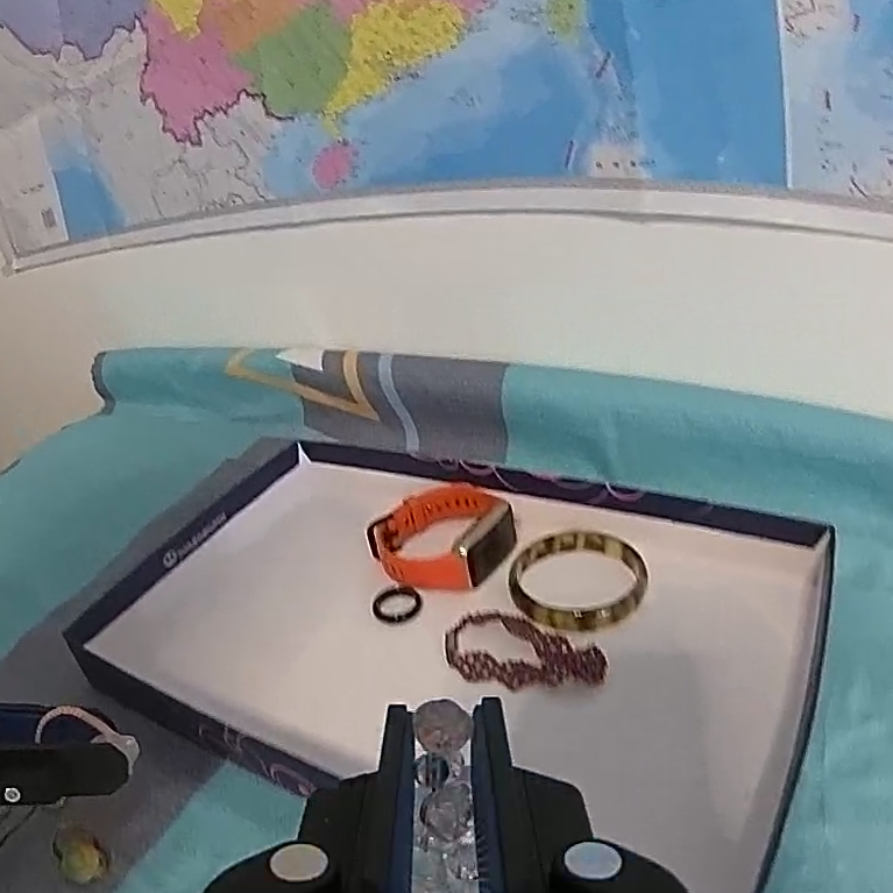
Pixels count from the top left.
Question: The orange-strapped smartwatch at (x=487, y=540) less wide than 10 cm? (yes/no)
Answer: yes

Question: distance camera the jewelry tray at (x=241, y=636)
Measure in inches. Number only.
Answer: 12.6

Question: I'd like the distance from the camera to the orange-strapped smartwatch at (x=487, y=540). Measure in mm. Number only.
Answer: 322

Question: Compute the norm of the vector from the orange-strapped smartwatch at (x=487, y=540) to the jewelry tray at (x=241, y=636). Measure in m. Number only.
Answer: 0.122

